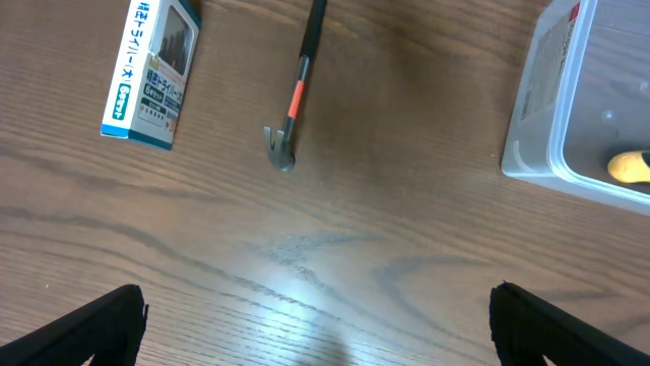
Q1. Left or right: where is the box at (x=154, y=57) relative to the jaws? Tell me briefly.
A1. Pretty sure it's left.

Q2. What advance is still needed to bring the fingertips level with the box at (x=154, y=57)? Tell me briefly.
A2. Around 202 mm to go.

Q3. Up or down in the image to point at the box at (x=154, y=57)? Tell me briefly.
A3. It's up.

